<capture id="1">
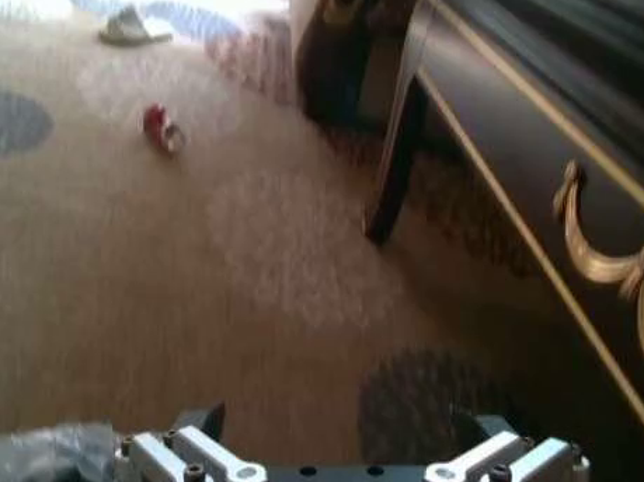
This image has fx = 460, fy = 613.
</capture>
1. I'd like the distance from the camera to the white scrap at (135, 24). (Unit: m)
1.444 meters.
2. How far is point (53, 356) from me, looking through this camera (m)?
It's roughly 0.595 meters from the lens.
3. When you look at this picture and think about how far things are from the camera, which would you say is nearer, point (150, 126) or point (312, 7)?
Point (150, 126) is nearer the lens.
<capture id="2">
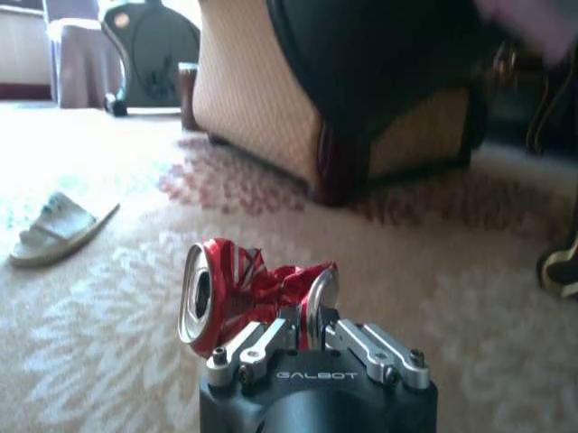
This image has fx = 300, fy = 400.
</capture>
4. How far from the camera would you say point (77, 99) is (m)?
Somewhere near 1.980 meters.
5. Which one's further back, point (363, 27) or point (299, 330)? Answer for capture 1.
Point (363, 27) lies farther out.
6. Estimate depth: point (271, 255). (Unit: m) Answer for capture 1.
Maybe 0.900 meters.
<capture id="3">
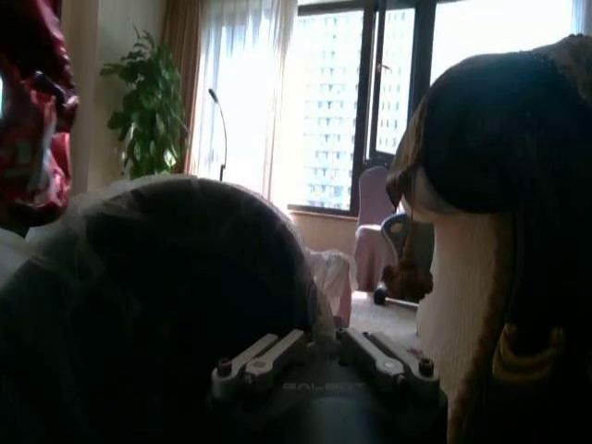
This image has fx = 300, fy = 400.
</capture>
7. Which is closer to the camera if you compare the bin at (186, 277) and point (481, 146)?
Going with the bin at (186, 277).
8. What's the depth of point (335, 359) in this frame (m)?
Maybe 0.186 meters.
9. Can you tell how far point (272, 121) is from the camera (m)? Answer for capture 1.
I'd estimate 1.350 meters.
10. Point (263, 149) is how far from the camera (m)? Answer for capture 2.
The camera is 0.930 meters from point (263, 149).
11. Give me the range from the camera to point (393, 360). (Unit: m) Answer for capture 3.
Somewhere near 0.156 meters.
